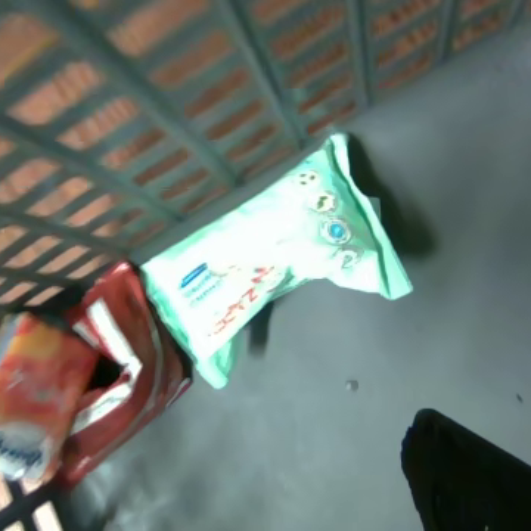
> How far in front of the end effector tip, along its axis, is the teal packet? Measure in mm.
132 millimetres.
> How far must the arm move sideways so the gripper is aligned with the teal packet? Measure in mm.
49 millimetres to the right.
